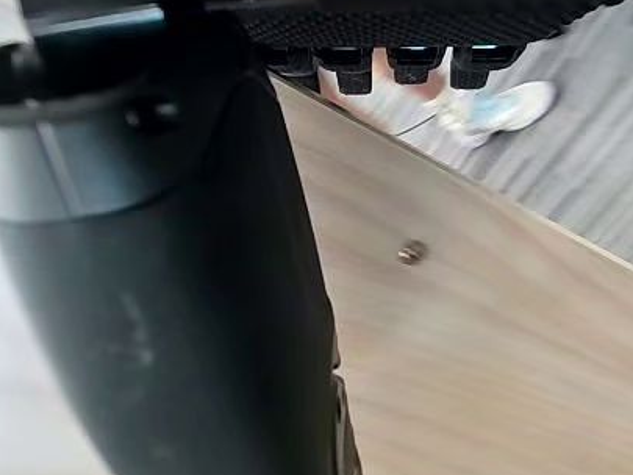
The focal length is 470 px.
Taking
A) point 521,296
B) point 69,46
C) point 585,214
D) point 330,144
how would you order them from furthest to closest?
point 585,214 → point 521,296 → point 330,144 → point 69,46

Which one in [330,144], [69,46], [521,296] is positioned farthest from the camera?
[521,296]

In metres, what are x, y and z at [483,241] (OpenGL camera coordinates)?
(0.055, -0.001, -0.150)

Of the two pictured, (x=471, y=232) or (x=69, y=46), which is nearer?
(x=69, y=46)

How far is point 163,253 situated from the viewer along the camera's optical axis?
57mm

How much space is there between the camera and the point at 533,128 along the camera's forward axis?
1055mm

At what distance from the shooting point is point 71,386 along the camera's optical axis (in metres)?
0.07

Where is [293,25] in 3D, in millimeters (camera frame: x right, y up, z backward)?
(-3, 30, -67)

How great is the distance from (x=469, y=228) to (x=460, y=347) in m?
0.04

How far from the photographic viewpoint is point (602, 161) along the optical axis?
2.731 ft

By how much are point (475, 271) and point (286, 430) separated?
0.320 feet

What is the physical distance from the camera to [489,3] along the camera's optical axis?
0.187ft

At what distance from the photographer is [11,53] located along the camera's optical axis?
0.182 feet

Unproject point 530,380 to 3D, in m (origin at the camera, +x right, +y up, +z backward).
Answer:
(0.081, -0.054, -0.175)

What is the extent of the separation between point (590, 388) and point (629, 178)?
75.6 centimetres

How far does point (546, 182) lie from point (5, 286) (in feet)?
3.33

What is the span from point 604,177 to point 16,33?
0.94 metres

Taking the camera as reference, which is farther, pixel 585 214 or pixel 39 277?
pixel 585 214

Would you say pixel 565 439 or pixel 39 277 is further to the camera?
pixel 565 439

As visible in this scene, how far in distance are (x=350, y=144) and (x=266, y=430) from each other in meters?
0.08

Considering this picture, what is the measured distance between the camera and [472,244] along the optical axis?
5.87 inches

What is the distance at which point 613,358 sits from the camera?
17.9cm

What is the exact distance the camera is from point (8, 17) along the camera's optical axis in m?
0.11
